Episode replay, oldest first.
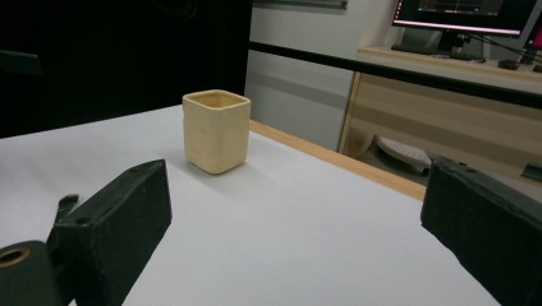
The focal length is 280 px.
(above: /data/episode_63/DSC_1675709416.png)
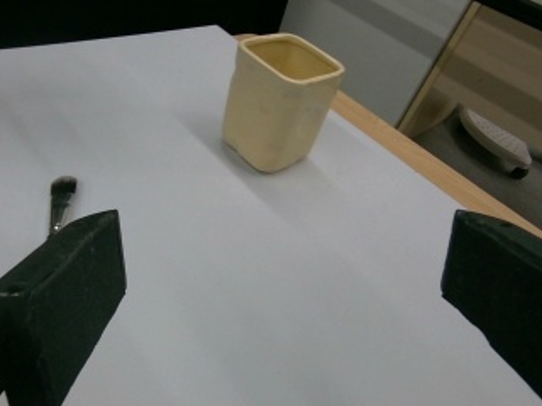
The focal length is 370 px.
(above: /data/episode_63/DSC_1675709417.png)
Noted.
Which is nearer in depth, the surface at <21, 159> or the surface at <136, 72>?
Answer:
surface at <21, 159>
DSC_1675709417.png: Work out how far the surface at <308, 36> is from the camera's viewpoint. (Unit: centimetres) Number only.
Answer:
167.7
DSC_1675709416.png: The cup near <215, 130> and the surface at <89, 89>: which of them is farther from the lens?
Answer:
surface at <89, 89>
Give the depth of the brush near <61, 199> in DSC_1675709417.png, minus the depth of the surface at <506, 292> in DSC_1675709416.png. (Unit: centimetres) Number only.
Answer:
22.2
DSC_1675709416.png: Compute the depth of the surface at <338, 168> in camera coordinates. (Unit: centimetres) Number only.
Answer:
48.9
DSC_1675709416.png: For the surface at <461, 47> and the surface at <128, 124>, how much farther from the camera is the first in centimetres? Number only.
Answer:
121.7
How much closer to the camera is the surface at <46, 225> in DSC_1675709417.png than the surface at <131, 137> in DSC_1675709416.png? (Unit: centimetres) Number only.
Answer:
24.3
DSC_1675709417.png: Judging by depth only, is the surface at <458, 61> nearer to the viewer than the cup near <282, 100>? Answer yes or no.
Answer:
no
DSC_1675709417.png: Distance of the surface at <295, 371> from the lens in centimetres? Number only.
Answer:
25.2
